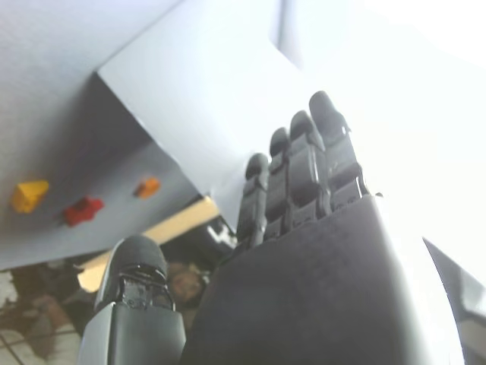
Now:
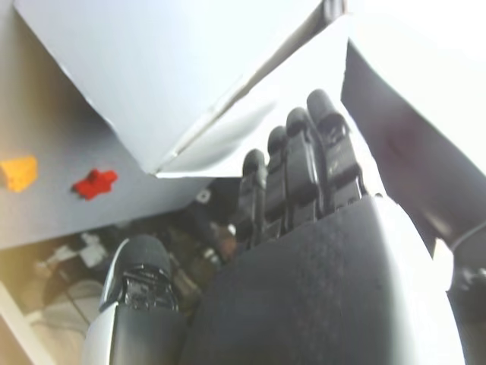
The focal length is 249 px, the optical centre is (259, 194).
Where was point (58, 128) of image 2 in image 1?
[76, 159]
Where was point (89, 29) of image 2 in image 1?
[163, 98]
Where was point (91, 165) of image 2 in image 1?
[83, 193]
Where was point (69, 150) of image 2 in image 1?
[75, 178]
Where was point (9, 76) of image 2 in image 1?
[64, 115]
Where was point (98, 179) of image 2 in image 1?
[88, 205]
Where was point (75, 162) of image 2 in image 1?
[74, 189]
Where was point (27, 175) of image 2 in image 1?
[39, 197]
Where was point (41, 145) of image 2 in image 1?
[56, 172]
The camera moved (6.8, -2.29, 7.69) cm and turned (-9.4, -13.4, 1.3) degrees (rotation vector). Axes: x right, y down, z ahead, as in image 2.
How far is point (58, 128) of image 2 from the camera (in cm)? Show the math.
Match in image 1: (76, 159)
Lens distortion: small
Corrected for the turn = (76, 159) rotated by (9.4, 13.4, -1.3) degrees = (148, 126)
Shift in x = 148 - 58 = 90 px
Pixels from centre = 148 - 259 = -111 px
Depth = (focal length · move right - pixels from centre · move ahead) / shift = (249 · 6.8 - (-111) · 7.69) / 90 = (1693.2 - (-853.59)) / 90 = 2546.79 / 90 = 28.3 cm
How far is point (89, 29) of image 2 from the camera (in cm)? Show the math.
Match in image 1: (163, 98)
Lens distortion: small
Corrected for the turn = (163, 98) rotated by (9.4, 13.4, -1.3) degrees = (218, 57)
Shift in x = 218 - 89 = 129 px
Pixels from centre = 218 - 259 = -41 px
Depth = (focal length · move right - pixels from centre · move ahead) / shift = (249 · 6.8 - (-41) · 7.69) / 129 = (1693.2 - (-315.29)) / 129 = 2008.49 / 129 = 15.6 cm
